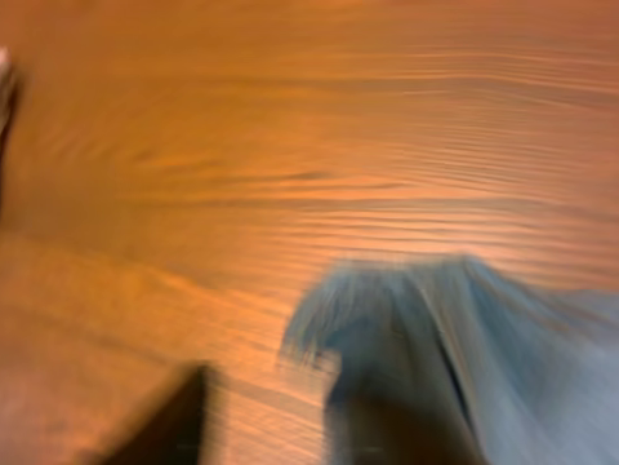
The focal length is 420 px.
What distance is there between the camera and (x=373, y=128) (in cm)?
37.5

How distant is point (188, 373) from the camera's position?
0.363 meters

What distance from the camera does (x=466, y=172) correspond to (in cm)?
34.9

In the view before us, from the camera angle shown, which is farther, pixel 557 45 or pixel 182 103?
pixel 182 103

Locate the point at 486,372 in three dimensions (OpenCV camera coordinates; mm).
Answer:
(126, 100, 308)

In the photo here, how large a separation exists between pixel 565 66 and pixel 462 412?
0.282 meters

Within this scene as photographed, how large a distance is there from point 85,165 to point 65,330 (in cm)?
17.7

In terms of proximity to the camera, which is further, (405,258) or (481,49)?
(481,49)

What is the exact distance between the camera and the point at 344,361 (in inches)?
13.18

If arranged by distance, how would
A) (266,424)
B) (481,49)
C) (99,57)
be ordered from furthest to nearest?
(99,57) → (481,49) → (266,424)

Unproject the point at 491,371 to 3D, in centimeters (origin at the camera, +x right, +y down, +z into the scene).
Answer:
(12.9, 9.9, 30.8)

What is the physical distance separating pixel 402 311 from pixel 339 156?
0.472ft

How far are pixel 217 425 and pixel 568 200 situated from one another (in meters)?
0.330

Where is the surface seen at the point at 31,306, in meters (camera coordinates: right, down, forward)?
(-0.294, 0.079, 0.418)

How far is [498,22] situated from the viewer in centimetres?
37.0

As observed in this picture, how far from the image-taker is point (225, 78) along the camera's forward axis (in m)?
0.425

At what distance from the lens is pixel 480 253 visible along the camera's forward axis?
1.090ft

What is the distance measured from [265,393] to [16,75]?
0.501 meters

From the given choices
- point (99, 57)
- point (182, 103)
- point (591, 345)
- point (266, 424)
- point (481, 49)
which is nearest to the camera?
point (591, 345)

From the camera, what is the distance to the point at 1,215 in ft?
1.496

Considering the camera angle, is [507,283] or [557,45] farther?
[557,45]

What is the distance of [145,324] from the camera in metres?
0.383

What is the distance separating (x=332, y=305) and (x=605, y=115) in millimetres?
255
